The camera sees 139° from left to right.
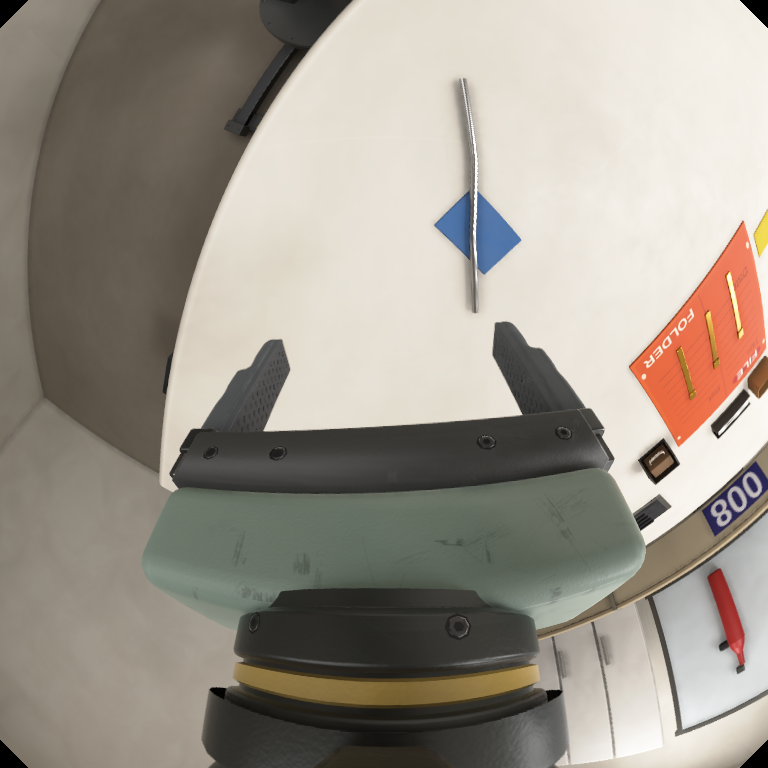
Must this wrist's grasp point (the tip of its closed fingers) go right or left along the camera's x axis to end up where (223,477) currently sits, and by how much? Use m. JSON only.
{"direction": "left", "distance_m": 0.042}

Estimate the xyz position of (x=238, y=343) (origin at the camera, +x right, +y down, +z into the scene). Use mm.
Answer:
(-191, -53, 381)

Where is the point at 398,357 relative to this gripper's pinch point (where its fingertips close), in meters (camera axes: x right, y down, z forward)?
(0.016, -0.013, 0.231)

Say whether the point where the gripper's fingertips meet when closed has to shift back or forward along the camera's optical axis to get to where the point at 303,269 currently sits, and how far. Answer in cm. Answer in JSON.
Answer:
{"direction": "forward", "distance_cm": 16.3}

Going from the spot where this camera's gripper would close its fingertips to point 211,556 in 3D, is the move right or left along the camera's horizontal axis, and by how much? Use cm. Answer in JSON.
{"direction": "left", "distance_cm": 3.7}

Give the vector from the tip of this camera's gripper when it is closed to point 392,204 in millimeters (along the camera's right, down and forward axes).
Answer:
(6, -161, 121)

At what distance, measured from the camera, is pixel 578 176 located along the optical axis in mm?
247

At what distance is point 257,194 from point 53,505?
99.31 inches

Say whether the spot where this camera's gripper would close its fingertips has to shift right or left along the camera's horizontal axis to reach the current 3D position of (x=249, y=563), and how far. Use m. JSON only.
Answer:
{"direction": "left", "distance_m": 0.028}

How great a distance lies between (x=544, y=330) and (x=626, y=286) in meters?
0.139

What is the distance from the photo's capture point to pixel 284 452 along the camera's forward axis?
0.241 feet

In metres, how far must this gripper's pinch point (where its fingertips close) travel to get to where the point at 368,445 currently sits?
0.096

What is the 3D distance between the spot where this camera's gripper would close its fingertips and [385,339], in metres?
0.218

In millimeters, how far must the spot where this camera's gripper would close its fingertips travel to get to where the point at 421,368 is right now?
244

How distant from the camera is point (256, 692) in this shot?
0.029 metres

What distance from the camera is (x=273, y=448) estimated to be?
7.5cm

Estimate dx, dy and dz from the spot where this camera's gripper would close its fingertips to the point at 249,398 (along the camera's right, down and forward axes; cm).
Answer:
(-5.7, 2.6, -4.3)

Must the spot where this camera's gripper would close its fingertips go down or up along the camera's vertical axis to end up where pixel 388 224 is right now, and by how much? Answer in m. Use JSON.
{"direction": "up", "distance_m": 0.144}

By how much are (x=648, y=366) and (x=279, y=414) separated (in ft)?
1.954

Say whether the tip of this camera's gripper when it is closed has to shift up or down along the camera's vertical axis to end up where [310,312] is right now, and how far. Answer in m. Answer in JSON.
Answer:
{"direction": "up", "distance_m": 0.064}
